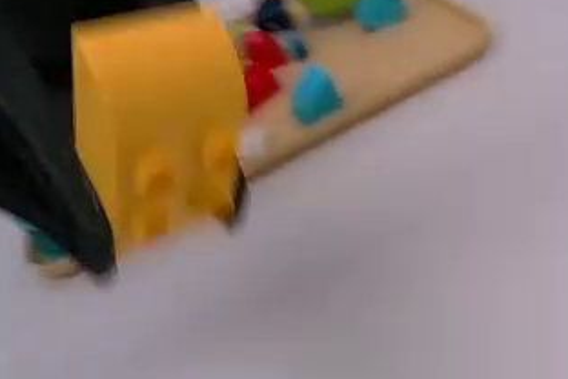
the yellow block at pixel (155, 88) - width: 0.037 m
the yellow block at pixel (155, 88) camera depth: 0.143 m
